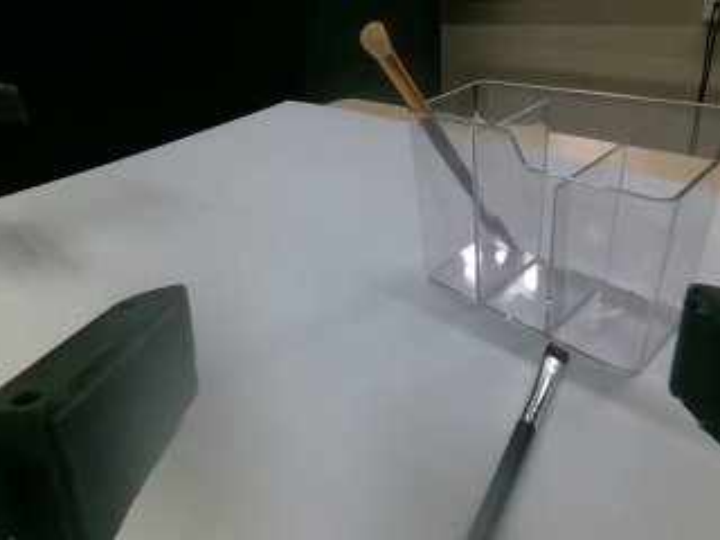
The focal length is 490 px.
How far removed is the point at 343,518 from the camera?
17.4 centimetres

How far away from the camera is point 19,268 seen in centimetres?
38.0

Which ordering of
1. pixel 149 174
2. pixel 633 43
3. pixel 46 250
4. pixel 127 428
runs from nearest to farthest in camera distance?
pixel 127 428, pixel 46 250, pixel 149 174, pixel 633 43

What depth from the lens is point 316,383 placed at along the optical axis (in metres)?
0.232

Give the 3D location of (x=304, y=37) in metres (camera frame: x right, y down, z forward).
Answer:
(-0.117, -0.498, 1.049)

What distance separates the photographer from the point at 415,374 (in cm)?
22.6

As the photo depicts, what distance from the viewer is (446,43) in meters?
1.682

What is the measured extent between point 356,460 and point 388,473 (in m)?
0.014

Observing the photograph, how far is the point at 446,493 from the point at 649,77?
148.4 cm

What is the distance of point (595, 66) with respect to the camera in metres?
1.380

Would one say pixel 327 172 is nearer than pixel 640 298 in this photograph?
No

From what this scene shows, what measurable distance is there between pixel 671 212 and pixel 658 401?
0.265 feet

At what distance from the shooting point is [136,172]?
0.533 meters

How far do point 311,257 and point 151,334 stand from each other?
25.7cm

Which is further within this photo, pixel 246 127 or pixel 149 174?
pixel 246 127

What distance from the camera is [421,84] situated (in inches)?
55.04

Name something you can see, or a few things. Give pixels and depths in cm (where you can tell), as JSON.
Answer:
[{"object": "black brush", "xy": [518, 442], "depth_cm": 18.2}, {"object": "clear organizer", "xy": [572, 214]}]

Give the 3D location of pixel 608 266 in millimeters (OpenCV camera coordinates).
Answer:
(96, -1, 184)
